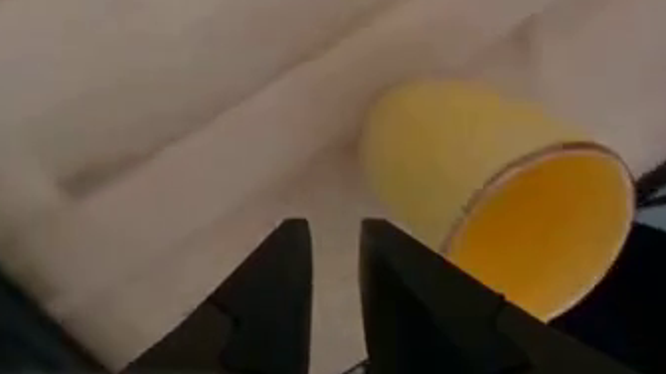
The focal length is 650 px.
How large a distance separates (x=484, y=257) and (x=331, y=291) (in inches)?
4.80

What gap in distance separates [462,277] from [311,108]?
227 millimetres

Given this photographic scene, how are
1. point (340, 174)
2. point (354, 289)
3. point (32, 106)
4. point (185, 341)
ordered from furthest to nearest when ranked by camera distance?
point (354, 289) → point (340, 174) → point (32, 106) → point (185, 341)

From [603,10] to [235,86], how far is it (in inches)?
7.81

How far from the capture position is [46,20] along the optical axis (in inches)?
9.36

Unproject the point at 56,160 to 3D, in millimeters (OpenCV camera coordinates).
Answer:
(-119, -11, 269)

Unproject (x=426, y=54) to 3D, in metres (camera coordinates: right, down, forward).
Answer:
(0.045, -0.064, 0.313)

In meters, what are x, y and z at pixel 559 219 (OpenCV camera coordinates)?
(0.092, 0.013, 0.274)

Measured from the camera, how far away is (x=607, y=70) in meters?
0.36

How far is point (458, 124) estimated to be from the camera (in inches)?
10.51

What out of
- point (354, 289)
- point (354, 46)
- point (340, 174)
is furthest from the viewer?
point (354, 289)

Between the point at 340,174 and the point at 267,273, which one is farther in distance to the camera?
the point at 340,174

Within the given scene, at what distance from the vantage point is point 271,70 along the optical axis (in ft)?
0.94

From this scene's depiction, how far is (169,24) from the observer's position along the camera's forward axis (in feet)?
0.84

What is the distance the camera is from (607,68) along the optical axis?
0.36m

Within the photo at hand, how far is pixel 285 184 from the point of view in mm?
321

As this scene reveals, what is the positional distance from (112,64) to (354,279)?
0.19m

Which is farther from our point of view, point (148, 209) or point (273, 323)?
point (148, 209)

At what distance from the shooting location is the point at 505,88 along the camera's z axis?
0.34 m

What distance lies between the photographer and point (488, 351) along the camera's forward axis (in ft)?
0.21

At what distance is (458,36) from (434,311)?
26.1 centimetres

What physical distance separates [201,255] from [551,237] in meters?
0.16

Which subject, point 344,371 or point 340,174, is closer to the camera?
point 340,174
